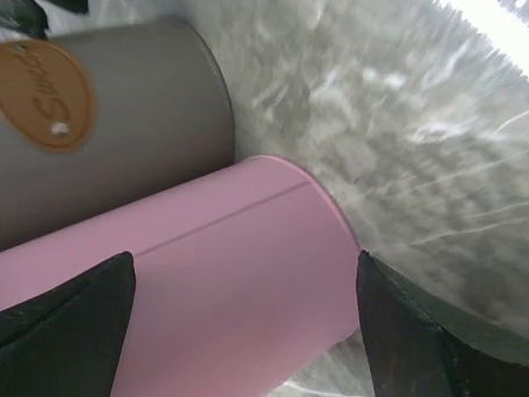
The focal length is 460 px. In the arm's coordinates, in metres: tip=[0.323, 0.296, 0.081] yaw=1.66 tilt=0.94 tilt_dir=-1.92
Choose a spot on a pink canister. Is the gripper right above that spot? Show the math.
Pink canister: at (204, 280)
Spot straight below the gripper: (374, 201)
Gap right in the image: about -0.017 m
Gap up in the image: about -0.016 m
Image right, in the arm's axes = (cos(yaw), sin(yaw)) = (cos(1.66), sin(1.66)) = (-0.089, 0.996)
Image up, in the arm's axes = (-sin(yaw), cos(yaw)) = (-0.996, -0.089)
Move = gap right * image right + gap up * image up = -0.017 * (-0.089, 0.996) + (-0.016) * (-0.996, -0.089) = (0.017, -0.016) m
Target = tip + move = (0.323, 0.296) + (0.017, -0.016) = (0.340, 0.280) m
Distance to move = sqrt(0.017^2 + (-0.016)^2) = 0.023 m
Lined up (within 0.02 m)? 0.023 >= 0.02, so no
